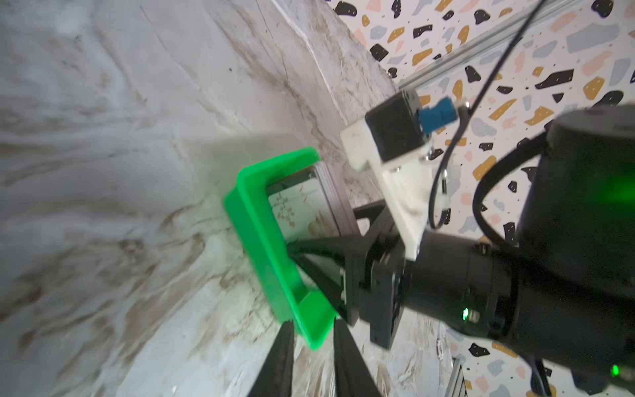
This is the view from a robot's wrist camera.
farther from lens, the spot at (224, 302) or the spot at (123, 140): spot at (224, 302)
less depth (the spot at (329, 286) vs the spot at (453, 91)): spot at (329, 286)
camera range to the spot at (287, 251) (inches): 7.4
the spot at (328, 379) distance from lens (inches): 8.7
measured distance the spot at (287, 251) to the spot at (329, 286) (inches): 1.7
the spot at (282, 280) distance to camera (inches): 6.2
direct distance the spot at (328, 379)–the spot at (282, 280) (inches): 5.2
